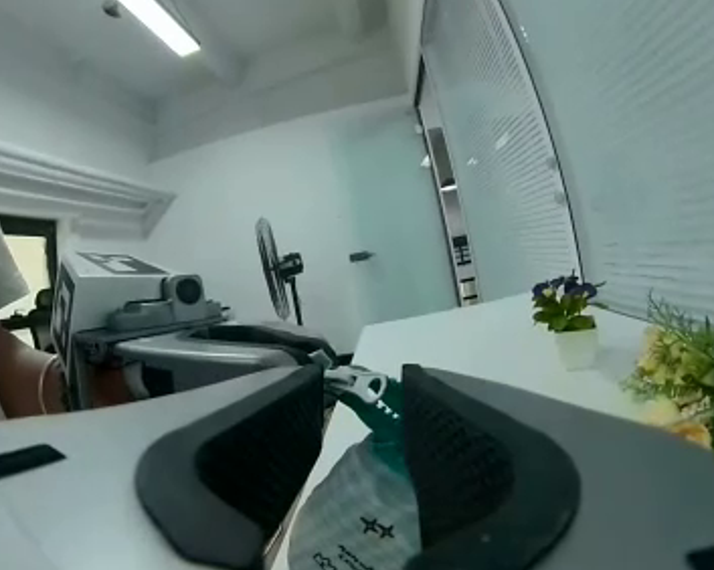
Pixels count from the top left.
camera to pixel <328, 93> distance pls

8.5 feet

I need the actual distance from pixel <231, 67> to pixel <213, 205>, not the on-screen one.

4.9 feet

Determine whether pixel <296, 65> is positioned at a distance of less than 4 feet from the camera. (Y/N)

N

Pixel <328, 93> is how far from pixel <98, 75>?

8.0 feet

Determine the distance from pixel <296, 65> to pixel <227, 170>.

4.4 feet

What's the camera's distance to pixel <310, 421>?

0.3 feet

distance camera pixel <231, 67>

8.3 feet

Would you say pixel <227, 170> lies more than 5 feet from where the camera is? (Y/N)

Y

